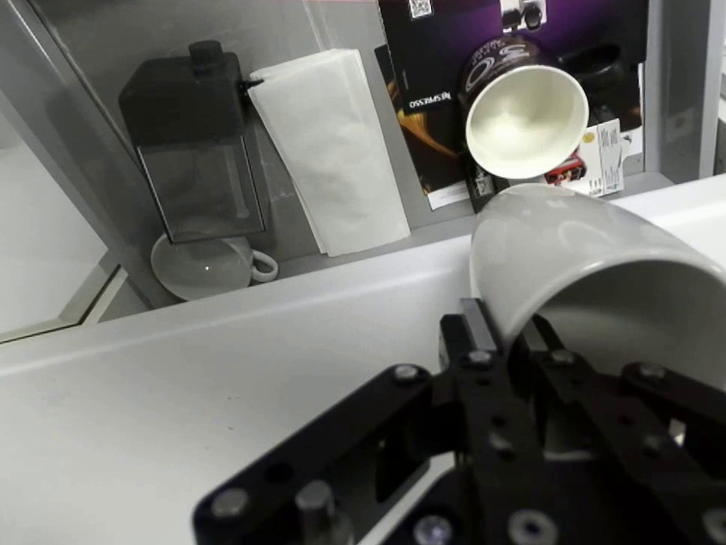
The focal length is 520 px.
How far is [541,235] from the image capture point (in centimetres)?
16.8

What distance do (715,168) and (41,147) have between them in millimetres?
569

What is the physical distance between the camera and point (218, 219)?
0.477 metres

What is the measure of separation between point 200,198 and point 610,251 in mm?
386

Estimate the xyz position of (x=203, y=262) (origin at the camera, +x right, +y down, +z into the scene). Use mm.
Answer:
(-162, -10, 541)

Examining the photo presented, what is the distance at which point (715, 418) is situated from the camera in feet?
0.328

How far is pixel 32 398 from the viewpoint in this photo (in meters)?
0.435

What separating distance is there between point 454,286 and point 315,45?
0.808 ft

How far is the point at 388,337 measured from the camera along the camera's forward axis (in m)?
0.376

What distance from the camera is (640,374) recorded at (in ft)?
0.383

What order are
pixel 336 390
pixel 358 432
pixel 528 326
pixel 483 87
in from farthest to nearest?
pixel 336 390 → pixel 483 87 → pixel 528 326 → pixel 358 432

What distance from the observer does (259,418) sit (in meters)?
0.441

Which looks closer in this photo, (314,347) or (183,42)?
(314,347)

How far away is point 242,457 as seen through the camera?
47.6cm

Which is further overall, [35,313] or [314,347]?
[35,313]

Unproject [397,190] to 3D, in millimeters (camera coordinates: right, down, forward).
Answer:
(35, -82, 513)

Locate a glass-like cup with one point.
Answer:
[206,273]

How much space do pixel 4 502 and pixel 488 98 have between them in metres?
0.606
